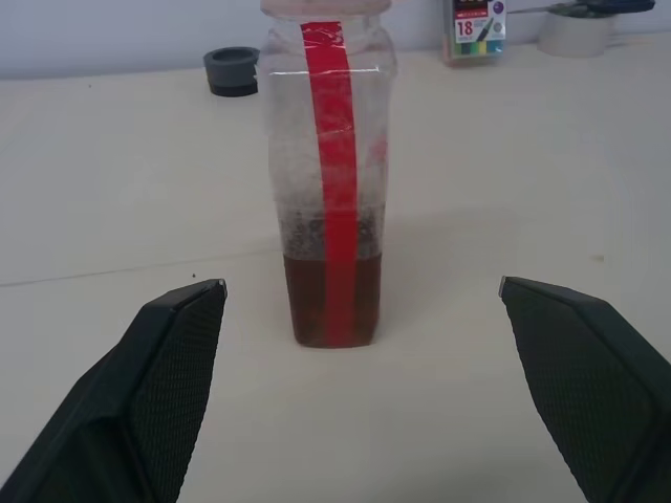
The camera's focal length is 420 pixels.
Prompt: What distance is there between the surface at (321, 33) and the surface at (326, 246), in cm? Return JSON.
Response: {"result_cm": 7}

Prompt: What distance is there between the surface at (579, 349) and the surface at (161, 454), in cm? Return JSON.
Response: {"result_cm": 7}

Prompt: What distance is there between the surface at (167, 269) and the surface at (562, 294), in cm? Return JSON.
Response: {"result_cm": 21}

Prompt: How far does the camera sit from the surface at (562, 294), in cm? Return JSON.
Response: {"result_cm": 8}

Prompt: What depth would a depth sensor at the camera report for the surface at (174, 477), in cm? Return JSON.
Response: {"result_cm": 7}

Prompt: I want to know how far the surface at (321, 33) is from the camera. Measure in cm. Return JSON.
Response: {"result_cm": 13}

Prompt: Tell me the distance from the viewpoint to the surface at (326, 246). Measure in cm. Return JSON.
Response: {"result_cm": 16}

